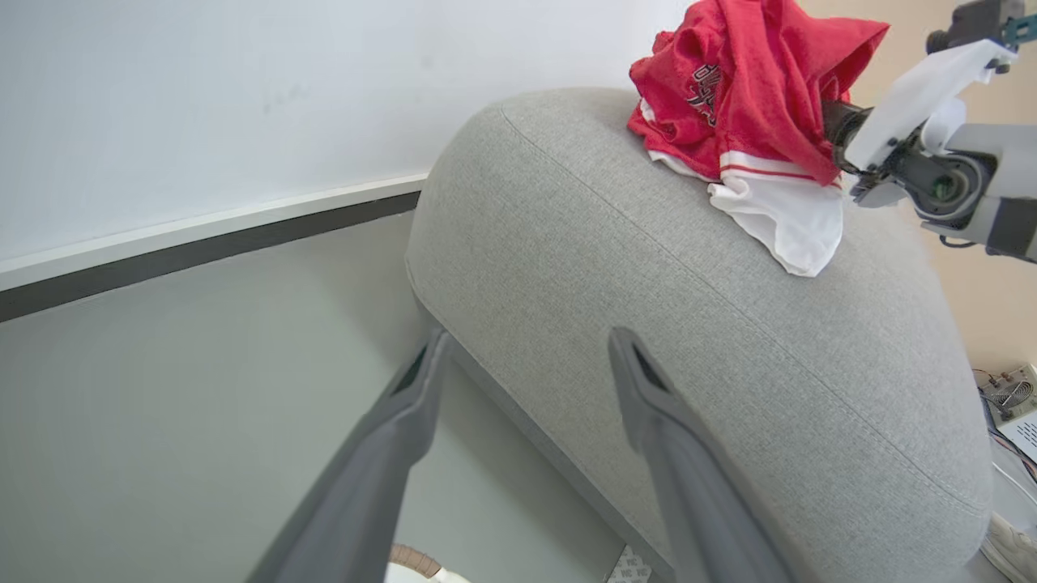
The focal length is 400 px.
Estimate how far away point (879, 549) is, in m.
0.26
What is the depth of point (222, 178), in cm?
44.5
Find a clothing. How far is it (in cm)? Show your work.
Position in the image: (728, 82)
Opposite edges: (638, 102), (831, 146)
Apparent size = √((831 − 638)² + (146 − 102)²) = 198 px
Actual size ≈ 15.9 cm
Distance from the camera = focal length × actual size ÷ apparent size = 400 × 15.9 ÷ 198 = 32.1 cm
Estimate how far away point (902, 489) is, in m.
0.25
